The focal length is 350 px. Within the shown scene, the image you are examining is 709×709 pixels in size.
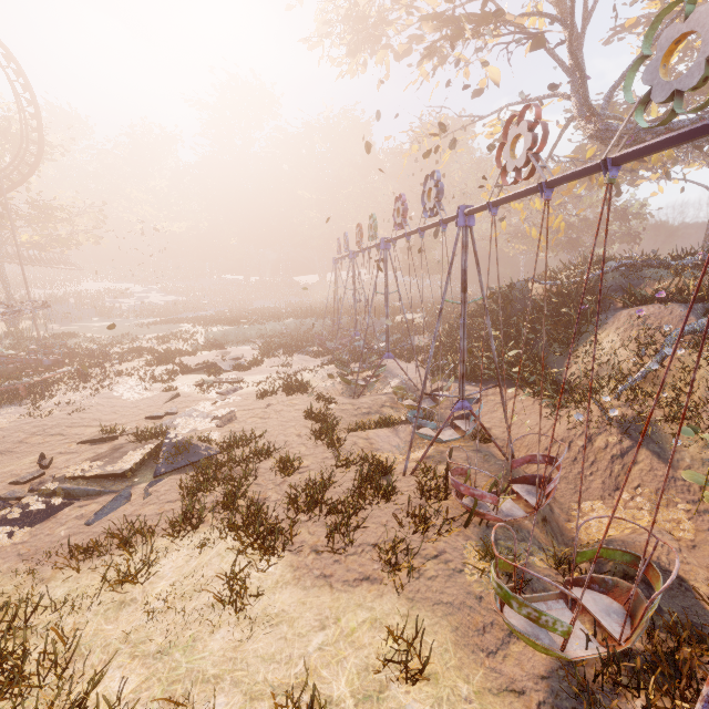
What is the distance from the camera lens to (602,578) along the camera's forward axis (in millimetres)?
5258

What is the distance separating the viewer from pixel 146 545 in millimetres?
6516

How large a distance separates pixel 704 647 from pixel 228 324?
31.9 m

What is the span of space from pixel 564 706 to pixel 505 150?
8006 mm

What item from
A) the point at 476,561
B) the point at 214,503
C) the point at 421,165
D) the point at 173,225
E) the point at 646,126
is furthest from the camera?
the point at 173,225

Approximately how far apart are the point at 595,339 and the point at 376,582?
4.95 metres

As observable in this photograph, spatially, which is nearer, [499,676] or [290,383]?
[499,676]

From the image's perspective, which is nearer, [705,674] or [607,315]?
[705,674]

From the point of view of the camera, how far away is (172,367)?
20.5 m

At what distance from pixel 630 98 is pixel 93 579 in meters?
10.5

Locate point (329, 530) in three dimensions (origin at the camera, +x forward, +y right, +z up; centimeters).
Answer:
(670, -47, -332)

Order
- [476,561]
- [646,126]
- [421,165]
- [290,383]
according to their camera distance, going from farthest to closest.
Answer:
[421,165] > [290,383] > [476,561] > [646,126]

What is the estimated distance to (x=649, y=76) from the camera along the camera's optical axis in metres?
3.80

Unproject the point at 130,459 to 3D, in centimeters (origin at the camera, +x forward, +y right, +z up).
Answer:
(969, -613, -286)

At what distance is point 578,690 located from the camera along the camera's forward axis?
4.34m

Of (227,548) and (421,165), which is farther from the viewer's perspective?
(421,165)

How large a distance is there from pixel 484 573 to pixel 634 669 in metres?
1.97

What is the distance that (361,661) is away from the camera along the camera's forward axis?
4590 millimetres

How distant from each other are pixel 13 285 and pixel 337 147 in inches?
2295

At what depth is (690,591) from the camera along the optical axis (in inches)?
222

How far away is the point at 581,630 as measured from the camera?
15.9ft

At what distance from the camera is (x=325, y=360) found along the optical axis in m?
21.9

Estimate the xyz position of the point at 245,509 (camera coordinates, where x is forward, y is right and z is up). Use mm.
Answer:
(7777, -2394, -3390)
